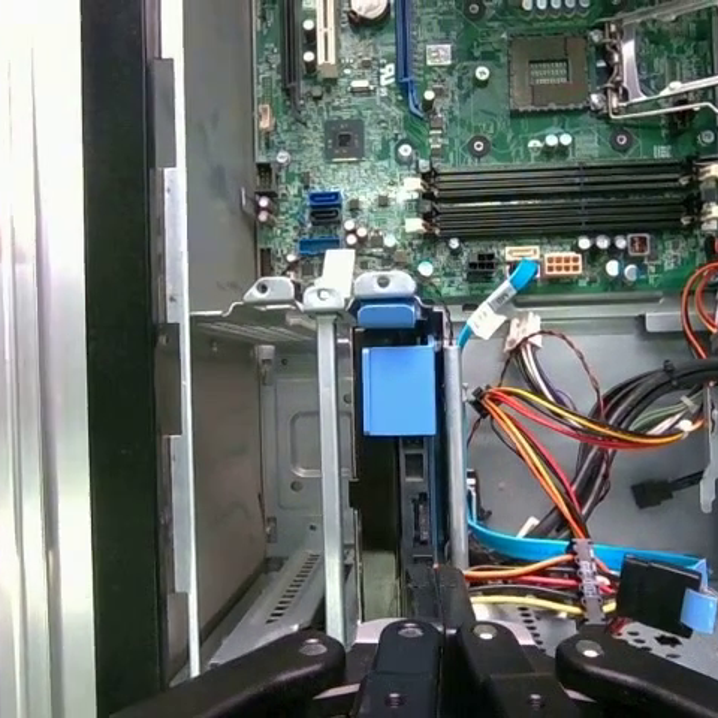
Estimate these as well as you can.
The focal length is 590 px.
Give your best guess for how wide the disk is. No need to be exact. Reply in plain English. Edge to edge, the disk spans 2 cm.
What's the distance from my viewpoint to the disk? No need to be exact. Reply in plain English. The z-distance from the camera to the disk is 17 cm.
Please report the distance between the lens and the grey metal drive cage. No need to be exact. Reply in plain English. The camera is separated from the grey metal drive cage by 33 cm.
